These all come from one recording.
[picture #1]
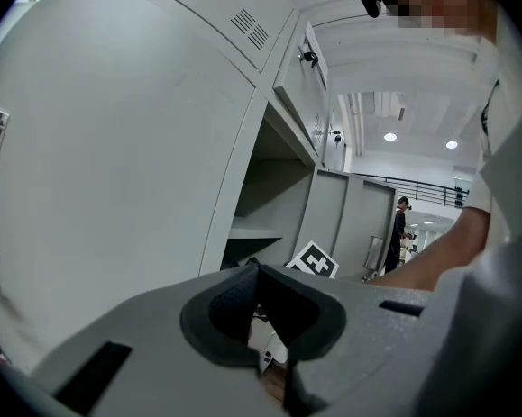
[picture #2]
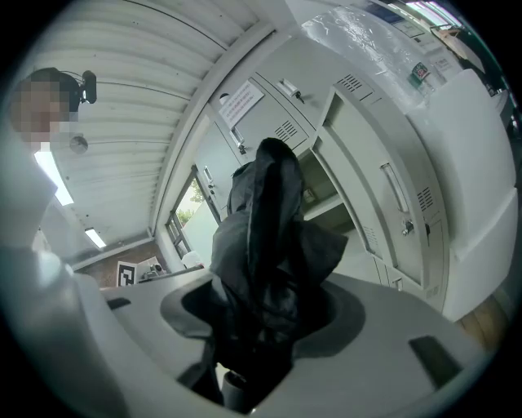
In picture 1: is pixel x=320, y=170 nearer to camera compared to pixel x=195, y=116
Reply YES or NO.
NO
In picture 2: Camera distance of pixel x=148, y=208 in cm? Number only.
257.0
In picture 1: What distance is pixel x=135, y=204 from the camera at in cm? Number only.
8.3
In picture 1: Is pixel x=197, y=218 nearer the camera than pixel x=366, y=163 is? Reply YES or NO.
YES
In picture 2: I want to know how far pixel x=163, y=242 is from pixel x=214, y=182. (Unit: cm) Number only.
372.6
